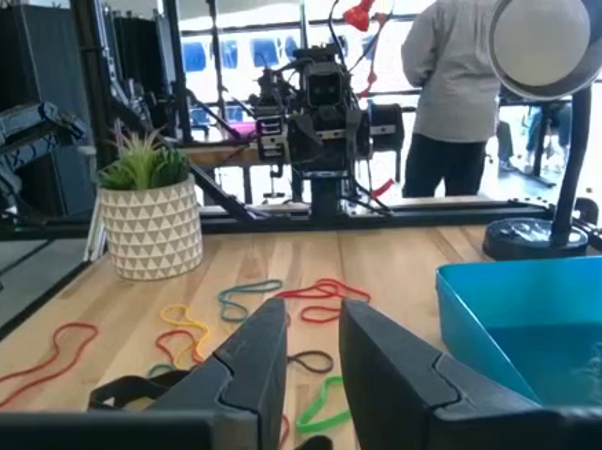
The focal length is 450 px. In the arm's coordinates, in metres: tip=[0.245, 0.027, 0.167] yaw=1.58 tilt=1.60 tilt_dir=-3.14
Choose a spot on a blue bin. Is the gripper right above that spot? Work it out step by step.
Blue bin: pixel (587, 330)
Spot straight below the gripper: below the image
Error right in the image ≈ 0.269 m
Error up in the image ≈ 0.279 m
Image right, in the arm's axes = (cos(yaw), sin(yaw)) = (cos(1.58), sin(1.58)) = (-0.009, 1.000)
Image up, in the arm's axes = (-sin(yaw), cos(yaw)) = (-1.000, -0.009)
Move = error right * image right + error up * image up = 0.269 * (-0.009, 1.000) + 0.279 * (-1.000, -0.009) = (-0.281, 0.266) m
Target = tip + move = (0.245, 0.027) + (-0.281, 0.266) = (-0.036, 0.293) m
Length of the move = sqrt((-0.281)^2 + 0.266^2) = 0.387 m
Lined up (within 0.02 m)? 0.387 >= 0.02, so no
